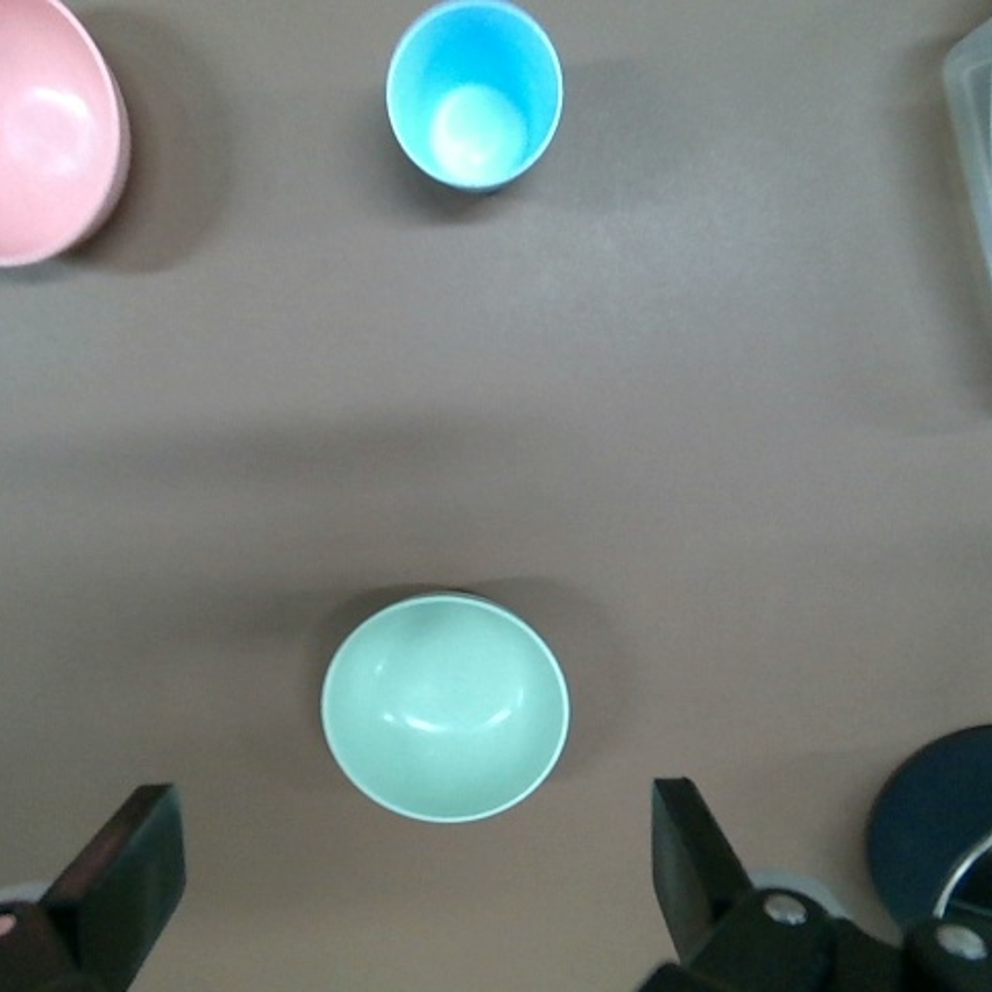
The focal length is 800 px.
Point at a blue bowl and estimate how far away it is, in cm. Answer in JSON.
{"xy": [474, 94], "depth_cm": 41.2}
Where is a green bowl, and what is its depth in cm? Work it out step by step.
Position in the image: (447, 693)
Opposite edges: (361, 624), (529, 792)
Apparent span = √((529 − 361)² + (792 − 624)²) = 238 px
Actual span ≈ 13.6 cm
Distance = focal length × actual span ÷ apparent span = 800 × 13.6 ÷ 238 = 45.7 cm
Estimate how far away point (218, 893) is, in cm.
52.2
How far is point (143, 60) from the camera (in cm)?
41.9
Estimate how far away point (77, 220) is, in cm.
42.3
